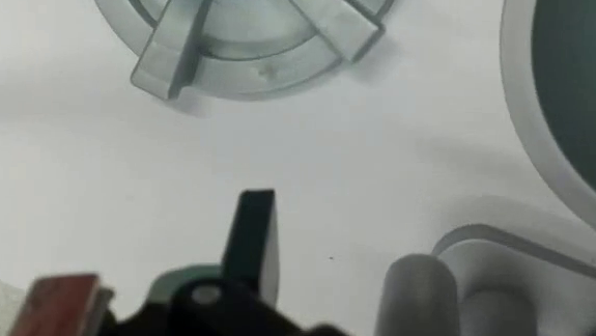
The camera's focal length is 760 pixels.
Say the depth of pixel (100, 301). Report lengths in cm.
Looking through the camera, pixel (100, 301) is about 11.4 cm away.
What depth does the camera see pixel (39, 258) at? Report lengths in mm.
The camera sees pixel (39, 258) at a depth of 381 mm.
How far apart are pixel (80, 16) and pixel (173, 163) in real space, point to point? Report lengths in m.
distance from pixel (80, 16) to pixel (173, 163) is roughly 0.079 m
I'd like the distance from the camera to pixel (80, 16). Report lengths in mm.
From the lens, pixel (80, 16) is about 352 mm away.
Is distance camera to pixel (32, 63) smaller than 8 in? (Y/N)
N.
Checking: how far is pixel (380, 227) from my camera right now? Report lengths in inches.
Measured from the camera, pixel (380, 227) is 13.0 in away.
